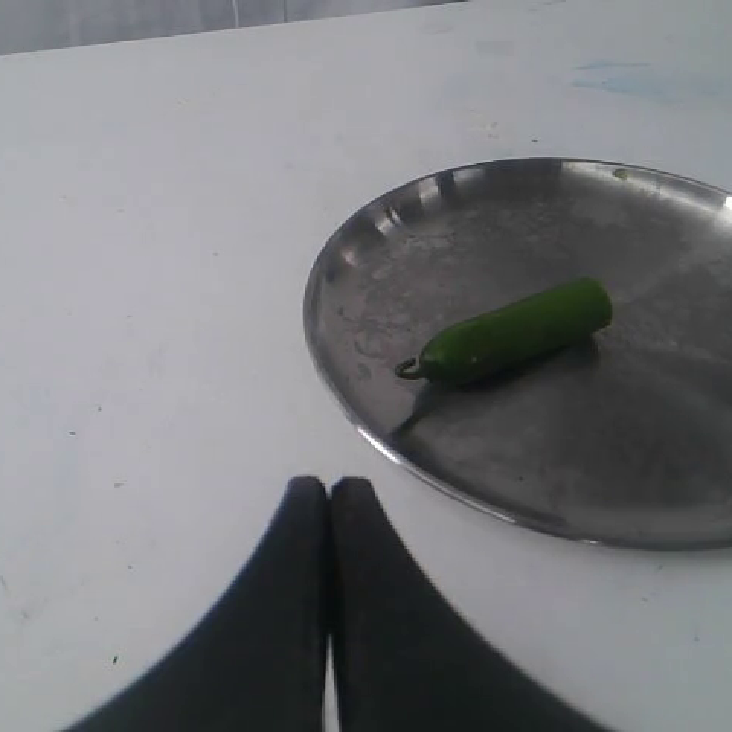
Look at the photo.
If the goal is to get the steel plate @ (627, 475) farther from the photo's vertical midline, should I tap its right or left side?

left

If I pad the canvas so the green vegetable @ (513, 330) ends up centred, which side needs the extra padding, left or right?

right

